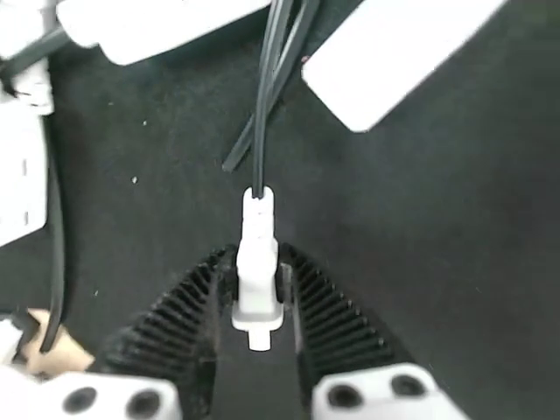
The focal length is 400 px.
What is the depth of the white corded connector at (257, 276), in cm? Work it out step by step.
True span: about 4.8 cm
Edge pixels: (257, 199), (257, 350)
Span in pixels = 350 - 199 = 151 px
Depth = focal length * true span / span in pixels = 400 * 4.8 / 151 = 12.7 cm
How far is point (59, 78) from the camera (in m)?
0.126
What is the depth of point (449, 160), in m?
0.136
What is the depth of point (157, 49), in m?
0.104
